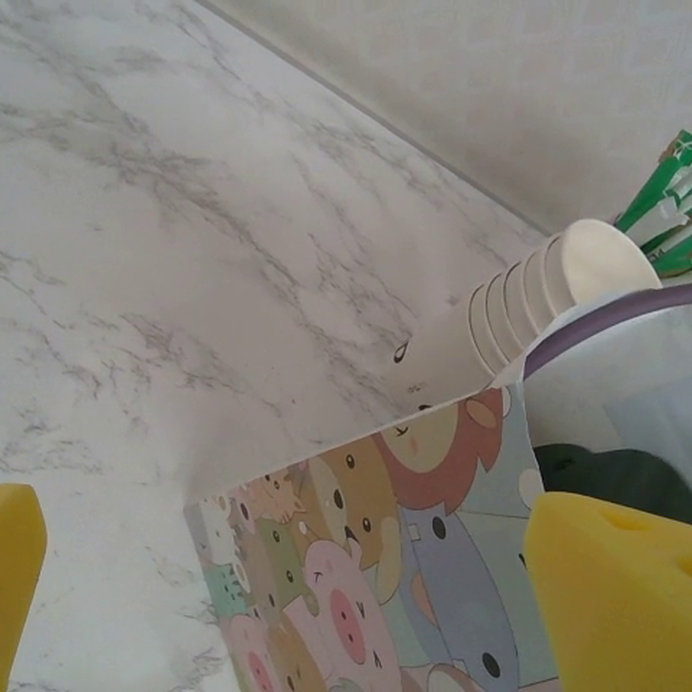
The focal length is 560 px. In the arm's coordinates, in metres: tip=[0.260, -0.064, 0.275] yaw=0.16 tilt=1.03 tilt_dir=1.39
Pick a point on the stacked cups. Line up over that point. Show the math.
Stacked cups: at (542, 289)
Where the gripper would land: (55, 575)
Error right in the image ~ 0.214 m
Error up in the image ~ 0.153 m
Image right, in the arm's axes = (cos(yaw), sin(yaw)) = (cos(0.16), sin(0.16)) = (0.987, 0.159)
Image up, in the arm's axes = (-sin(yaw), cos(yaw)) = (-0.159, 0.987)
Move = error right * image right + error up * image up = 0.214 * (0.987, 0.159) + 0.153 * (-0.159, 0.987) = (0.187, 0.185) m
Target = tip + move = (0.260, -0.064) + (0.187, 0.185) = (0.447, 0.121) m
Length of the move = sqrt(0.187**2 + 0.185**2) = 0.263 m
Lined up before moving (within 0.02 m)? 0.263 >= 0.02, so no
